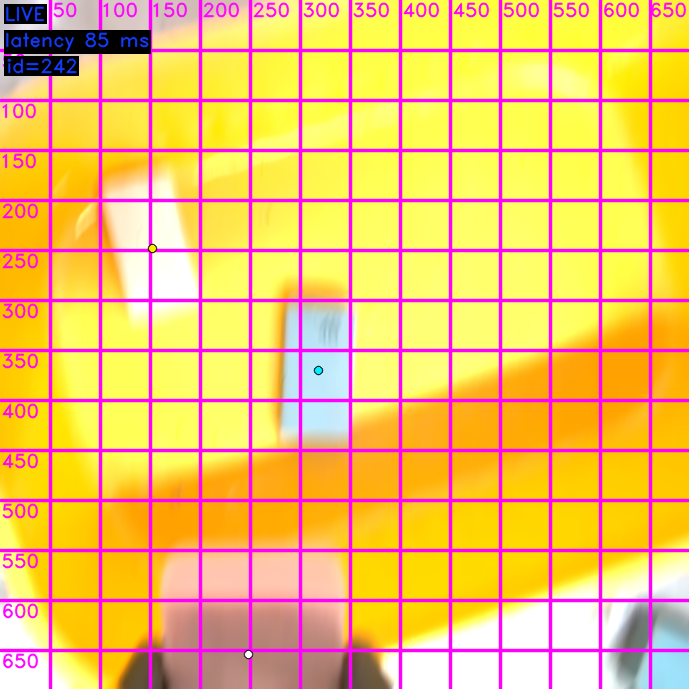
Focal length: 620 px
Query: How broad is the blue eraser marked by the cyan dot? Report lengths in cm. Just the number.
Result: 2.5
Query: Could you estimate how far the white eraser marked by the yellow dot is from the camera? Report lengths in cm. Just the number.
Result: 20.8
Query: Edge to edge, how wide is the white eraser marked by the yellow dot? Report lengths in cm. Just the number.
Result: 2.5
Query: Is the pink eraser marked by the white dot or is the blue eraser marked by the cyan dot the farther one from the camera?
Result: blue eraser
